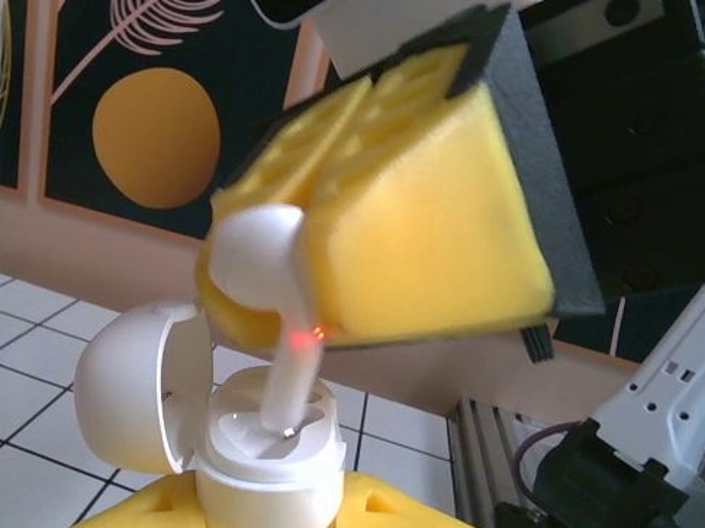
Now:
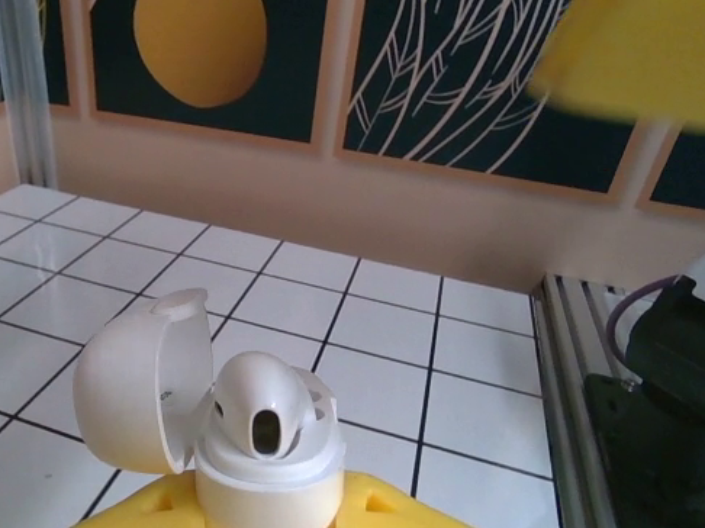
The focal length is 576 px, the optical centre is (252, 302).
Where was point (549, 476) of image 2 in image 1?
out of view
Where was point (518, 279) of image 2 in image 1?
[435, 398]
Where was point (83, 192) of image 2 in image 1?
[19, 275]
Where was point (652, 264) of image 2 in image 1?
[554, 396]
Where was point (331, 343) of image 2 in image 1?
hidden
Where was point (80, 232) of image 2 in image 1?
[11, 317]
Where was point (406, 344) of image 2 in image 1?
hidden
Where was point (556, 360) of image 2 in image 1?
[469, 485]
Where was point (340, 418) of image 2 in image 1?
out of view
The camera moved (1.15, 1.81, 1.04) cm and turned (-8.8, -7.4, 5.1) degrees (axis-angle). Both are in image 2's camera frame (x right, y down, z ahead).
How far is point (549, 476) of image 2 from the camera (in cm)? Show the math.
Match in image 1: out of view, so can't triangulate
Depth ≈ 42.7 cm
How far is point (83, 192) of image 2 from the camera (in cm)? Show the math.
Match in image 1: (19, 275)
Lens distortion: small
With the camera's turn undone = (19, 275) rotated by (8.8, 7.4, -5.1) degrees = (93, 205)
Shift in y = 205 - 192 = 13 px
Pixels from centre = 205 - 302 = -97 px
Depth = (focal length × move down - pixels from centre × move ahead) / shift = (576 × 1.81 - (-97) × 1.04) / 13 = (1042.56 - (-100.88)) / 13 = 1143.44 / 13 = 88.0 cm
